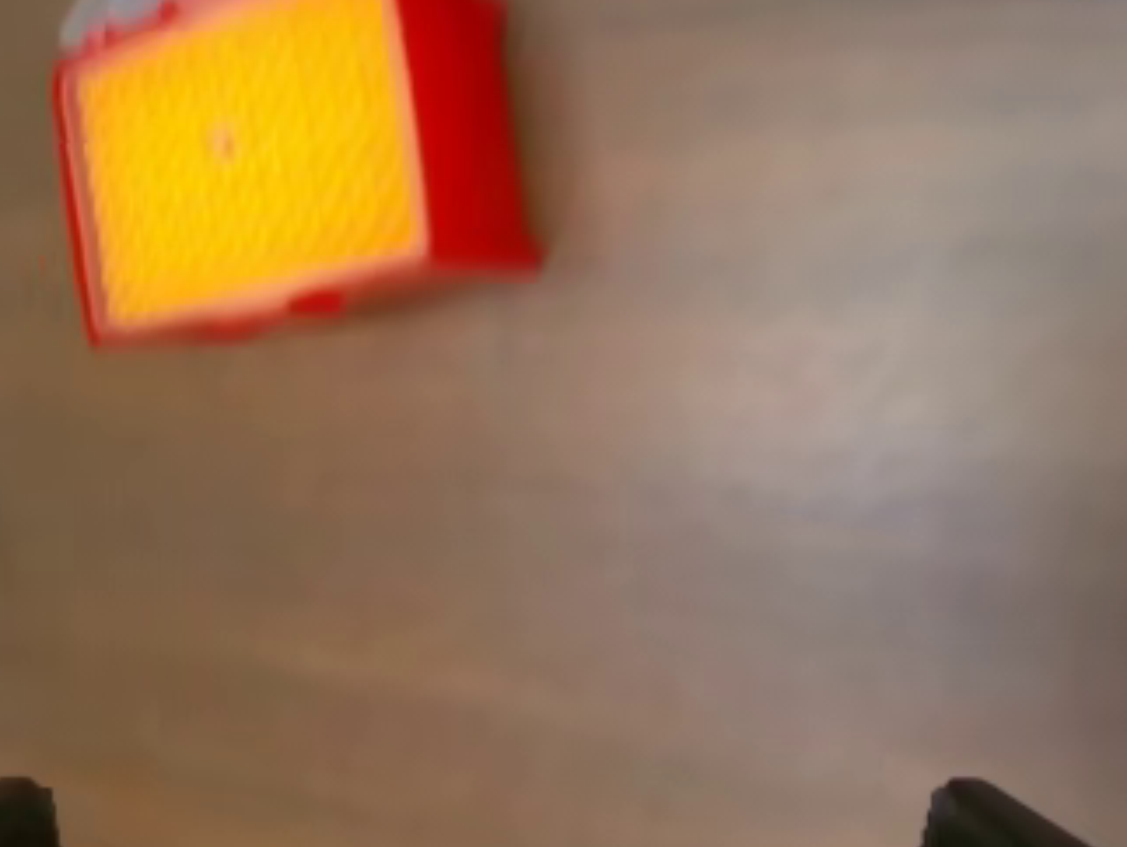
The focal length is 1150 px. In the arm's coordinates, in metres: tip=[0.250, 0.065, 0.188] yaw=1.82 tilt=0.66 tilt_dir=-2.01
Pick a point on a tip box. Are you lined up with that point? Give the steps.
Tip box: at (292, 141)
Spot straight below the gripper: (934, 515)
Offset right in the picture ≈ -0.152 m
Offset up in the picture ≈ 0.088 m
Picture right, in the arm's axes = (cos(yaw), sin(yaw)) = (cos(1.82), sin(1.82)) = (-0.247, 0.969)
Picture up, in the arm's axes = (-sin(yaw), cos(yaw)) = (-0.969, -0.247)
Move = offset right × picture right + offset up × picture up = -0.152 × (-0.247, 0.969) + 0.088 × (-0.969, -0.247) = (-0.048, -0.169) m
Goal = tip + move = (0.250, 0.065) + (-0.048, -0.169) = (0.202, -0.104) m
Length of the move = √((-0.048)² + (-0.169)²) = 0.176 m
Lined up (within 0.02 m)? 0.176 ≥ 0.02, so no
